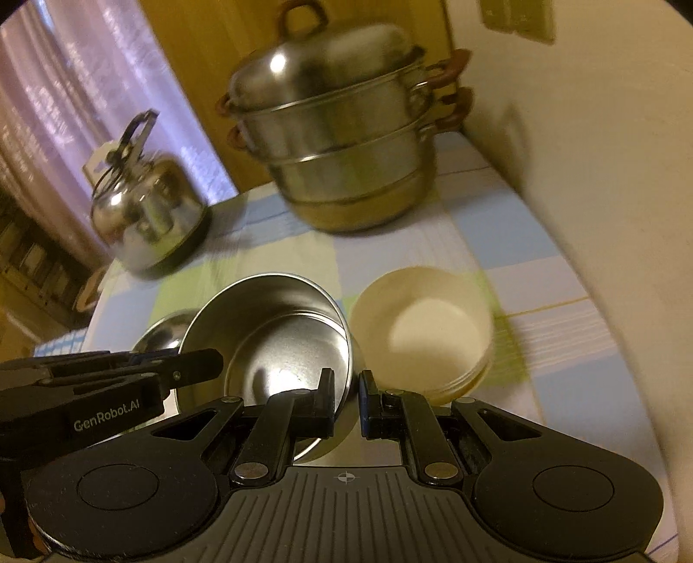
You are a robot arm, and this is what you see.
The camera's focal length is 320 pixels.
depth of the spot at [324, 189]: 39.2 centimetres
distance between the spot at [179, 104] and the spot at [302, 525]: 162.5 centimetres
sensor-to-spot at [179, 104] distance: 114.6 centimetres
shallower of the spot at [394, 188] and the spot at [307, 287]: the spot at [307, 287]
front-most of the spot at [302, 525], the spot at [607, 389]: the spot at [302, 525]
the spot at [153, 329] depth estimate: 42.0 centimetres
